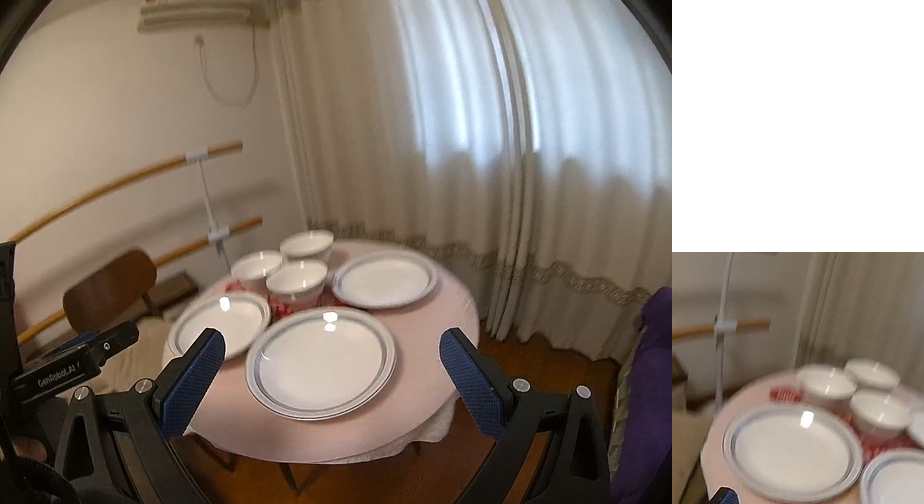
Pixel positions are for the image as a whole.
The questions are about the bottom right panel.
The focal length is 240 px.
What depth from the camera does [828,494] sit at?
11.45 inches

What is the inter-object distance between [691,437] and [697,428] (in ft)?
0.135

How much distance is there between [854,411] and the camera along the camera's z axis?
0.445 meters

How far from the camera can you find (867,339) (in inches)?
60.22

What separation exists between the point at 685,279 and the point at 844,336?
43.51 inches

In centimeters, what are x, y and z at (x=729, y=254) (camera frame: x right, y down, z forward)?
(-38.5, -68.1, 119.3)

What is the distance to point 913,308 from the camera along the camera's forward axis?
1.284m

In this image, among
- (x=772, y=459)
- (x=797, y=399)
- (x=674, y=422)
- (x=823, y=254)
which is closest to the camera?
(x=772, y=459)

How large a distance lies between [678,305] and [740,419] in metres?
1.251

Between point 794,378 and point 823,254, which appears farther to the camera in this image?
point 823,254

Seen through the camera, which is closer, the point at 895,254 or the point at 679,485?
the point at 679,485

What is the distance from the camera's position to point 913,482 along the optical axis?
0.324 m

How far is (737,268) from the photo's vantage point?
5.055 ft

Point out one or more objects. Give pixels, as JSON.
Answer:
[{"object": "bowls", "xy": [878, 414]}]

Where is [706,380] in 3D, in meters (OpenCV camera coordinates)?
(-0.661, -0.005, 1.714)

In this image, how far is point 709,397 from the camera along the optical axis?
5.729 feet

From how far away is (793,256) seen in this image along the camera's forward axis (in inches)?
70.29

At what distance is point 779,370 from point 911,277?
1310mm
